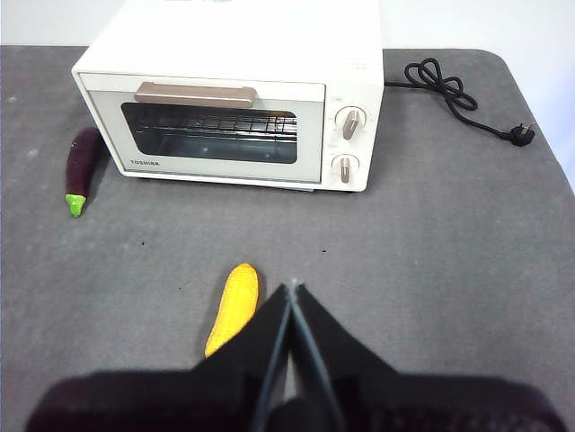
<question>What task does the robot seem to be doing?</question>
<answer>Possibly picking up the yellow item</answer>
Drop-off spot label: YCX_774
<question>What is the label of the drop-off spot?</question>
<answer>The drop-off spot is labelled YCX_774.</answer>
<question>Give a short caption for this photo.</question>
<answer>Gripper above a table with a toaster oven</answer>
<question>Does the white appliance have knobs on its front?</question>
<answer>Yes, it has two knobs on the right side of its front.</answer>
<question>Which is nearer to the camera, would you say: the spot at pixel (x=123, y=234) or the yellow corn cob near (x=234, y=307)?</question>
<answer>yellow corn cob near (x=234, y=307)</answer>
